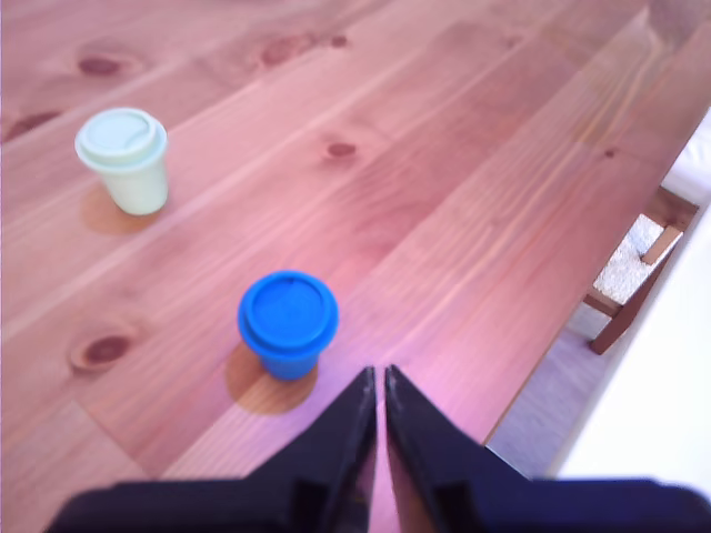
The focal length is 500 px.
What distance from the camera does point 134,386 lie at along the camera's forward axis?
19.9 cm

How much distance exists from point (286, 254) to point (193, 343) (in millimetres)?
60

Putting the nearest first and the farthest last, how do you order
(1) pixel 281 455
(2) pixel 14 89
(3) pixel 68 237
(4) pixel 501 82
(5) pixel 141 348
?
(1) pixel 281 455 < (5) pixel 141 348 < (3) pixel 68 237 < (2) pixel 14 89 < (4) pixel 501 82

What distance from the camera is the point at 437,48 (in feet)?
1.152

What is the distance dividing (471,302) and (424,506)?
6.81 inches

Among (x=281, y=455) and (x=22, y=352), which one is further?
(x=22, y=352)

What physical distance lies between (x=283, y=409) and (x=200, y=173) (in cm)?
13.4

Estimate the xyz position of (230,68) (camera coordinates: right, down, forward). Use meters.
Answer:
(-0.079, -0.126, 0.312)

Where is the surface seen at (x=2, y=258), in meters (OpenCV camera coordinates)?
(-0.157, -0.006, 0.223)

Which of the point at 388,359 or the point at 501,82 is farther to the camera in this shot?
the point at 501,82

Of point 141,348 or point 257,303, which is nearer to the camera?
point 257,303

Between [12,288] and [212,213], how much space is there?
90 mm

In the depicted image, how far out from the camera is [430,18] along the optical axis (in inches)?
14.56

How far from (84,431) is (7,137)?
0.168m

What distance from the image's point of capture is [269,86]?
0.308m

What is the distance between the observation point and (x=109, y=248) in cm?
23.2

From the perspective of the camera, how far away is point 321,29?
34.6 cm

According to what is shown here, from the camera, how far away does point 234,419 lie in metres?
0.198

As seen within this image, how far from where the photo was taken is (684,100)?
1.157 ft

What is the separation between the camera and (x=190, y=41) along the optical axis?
0.321 m

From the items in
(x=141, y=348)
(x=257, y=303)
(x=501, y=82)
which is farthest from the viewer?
(x=501, y=82)

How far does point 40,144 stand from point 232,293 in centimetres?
13.5

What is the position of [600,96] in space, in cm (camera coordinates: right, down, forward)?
(16.4, -11.9, 34.3)
